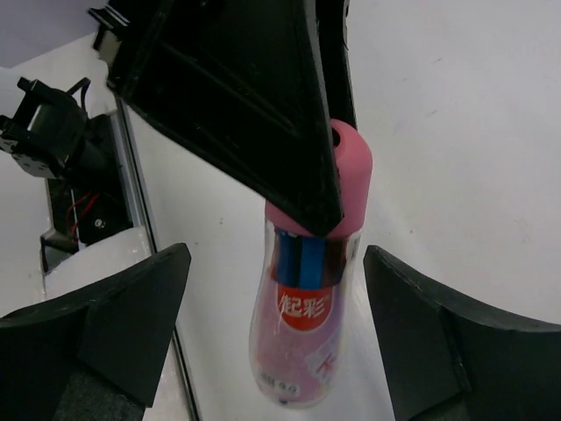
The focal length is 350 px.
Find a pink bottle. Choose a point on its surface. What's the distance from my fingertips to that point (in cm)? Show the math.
Where the fingertips would meet: at (274, 252), depth ≈ 14.9 cm
Pink bottle: at (296, 324), depth ≈ 15.2 cm
Forward = object depth − fingertip depth = 15.2 − 14.9 = 0.3 cm
Right of the fingertips ≈ 1.0 cm
Down from the fingertips ≈ 3.2 cm
Total distance = √(forward² + right² + down²) = √(0.3² + 1.0² + 3.2²) = 3.4 cm
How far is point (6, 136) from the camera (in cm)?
33.4
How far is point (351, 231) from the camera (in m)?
0.139
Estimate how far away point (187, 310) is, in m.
0.389
